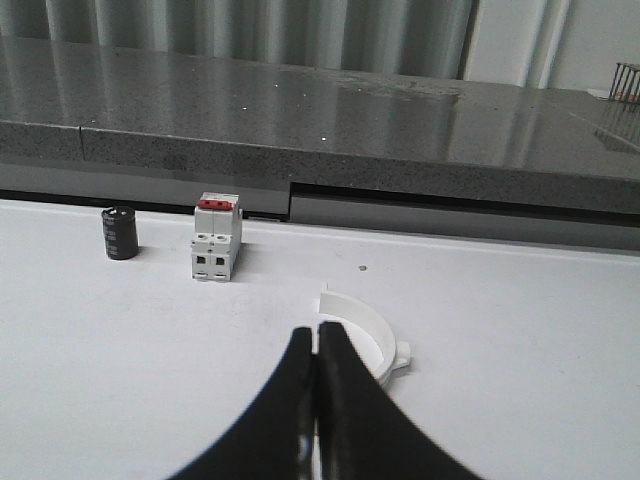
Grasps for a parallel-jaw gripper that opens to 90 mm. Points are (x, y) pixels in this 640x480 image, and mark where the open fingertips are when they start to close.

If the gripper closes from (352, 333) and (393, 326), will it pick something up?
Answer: Yes

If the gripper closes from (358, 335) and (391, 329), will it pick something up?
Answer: Yes

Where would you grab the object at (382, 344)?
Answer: [[350, 337], [399, 328]]

